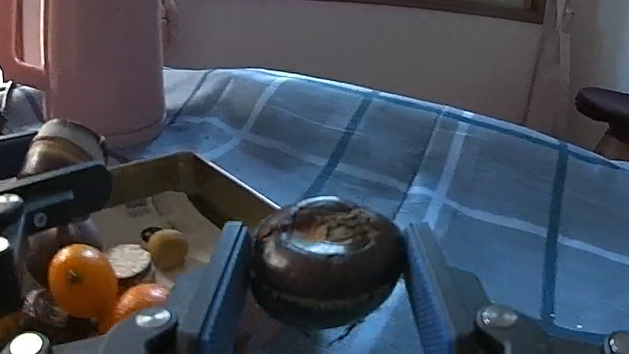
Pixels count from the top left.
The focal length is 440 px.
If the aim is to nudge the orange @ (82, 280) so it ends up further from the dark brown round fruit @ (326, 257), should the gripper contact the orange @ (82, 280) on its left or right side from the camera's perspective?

right

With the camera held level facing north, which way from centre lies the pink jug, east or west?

west

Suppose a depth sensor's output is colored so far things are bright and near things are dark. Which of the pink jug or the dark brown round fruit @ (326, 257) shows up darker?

the dark brown round fruit

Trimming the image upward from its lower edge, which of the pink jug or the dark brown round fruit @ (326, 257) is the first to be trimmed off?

the dark brown round fruit

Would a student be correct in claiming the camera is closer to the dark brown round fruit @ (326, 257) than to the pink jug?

yes

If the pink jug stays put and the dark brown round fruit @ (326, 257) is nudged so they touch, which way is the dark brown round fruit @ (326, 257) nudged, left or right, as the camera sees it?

left

